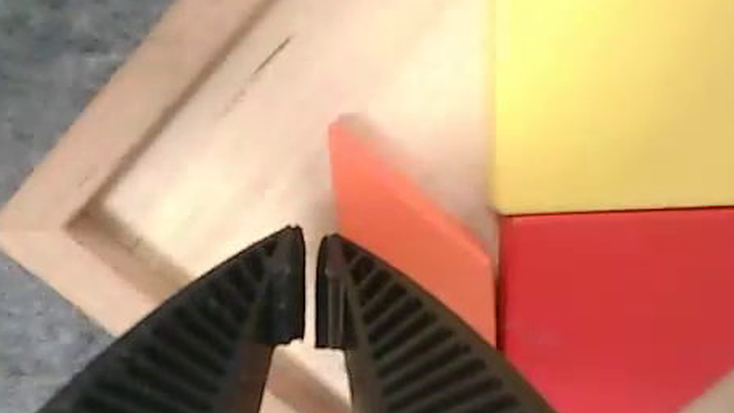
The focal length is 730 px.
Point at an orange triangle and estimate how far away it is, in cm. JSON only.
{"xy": [386, 214], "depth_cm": 12.3}
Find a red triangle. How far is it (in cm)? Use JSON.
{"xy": [633, 307], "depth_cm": 12.5}
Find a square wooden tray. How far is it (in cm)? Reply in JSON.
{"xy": [339, 2], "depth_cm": 12.0}
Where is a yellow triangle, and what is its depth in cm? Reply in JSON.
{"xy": [651, 90], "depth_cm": 11.6}
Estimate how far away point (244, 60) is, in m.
0.123
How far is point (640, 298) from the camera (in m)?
0.124
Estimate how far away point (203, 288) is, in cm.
10.5
